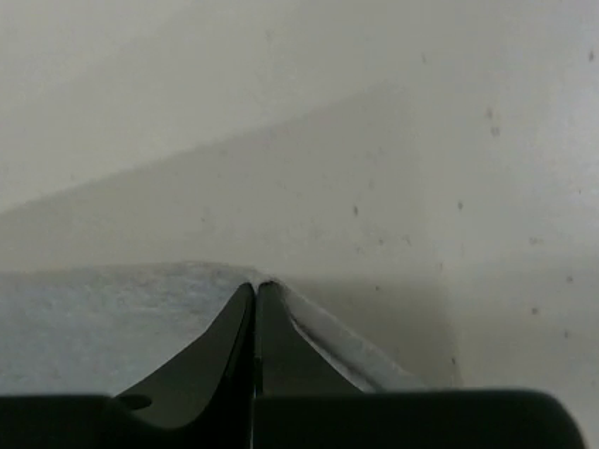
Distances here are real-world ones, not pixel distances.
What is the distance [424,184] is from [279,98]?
0.096 meters

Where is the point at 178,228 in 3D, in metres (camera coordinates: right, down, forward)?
(-0.076, 0.002, 0.347)

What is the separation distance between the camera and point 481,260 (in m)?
0.250

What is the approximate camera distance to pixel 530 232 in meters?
0.238

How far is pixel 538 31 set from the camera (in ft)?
0.769

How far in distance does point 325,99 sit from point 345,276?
0.092 metres

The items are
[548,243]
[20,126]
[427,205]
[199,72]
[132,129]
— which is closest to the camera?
[548,243]

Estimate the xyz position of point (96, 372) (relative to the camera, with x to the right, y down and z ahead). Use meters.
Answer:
(-0.131, 0.095, 0.353)

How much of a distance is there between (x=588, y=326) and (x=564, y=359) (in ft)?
0.055

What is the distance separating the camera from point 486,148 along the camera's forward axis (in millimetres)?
247

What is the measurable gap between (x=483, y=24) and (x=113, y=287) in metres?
0.274

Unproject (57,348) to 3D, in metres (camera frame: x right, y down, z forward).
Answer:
(-0.165, 0.084, 0.371)

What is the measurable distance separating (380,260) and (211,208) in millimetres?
112

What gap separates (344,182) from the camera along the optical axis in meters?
0.285

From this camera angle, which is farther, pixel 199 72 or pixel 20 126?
pixel 20 126

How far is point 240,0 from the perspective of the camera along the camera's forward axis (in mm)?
317

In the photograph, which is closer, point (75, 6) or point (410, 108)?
point (410, 108)

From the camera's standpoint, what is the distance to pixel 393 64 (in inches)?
10.59

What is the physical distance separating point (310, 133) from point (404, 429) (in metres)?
0.269

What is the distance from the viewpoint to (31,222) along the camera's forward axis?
17.07 inches

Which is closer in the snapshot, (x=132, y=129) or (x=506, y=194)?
(x=506, y=194)

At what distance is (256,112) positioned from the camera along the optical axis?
313 mm

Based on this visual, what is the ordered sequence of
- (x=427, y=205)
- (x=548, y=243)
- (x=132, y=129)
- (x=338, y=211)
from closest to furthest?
(x=548, y=243) → (x=427, y=205) → (x=338, y=211) → (x=132, y=129)
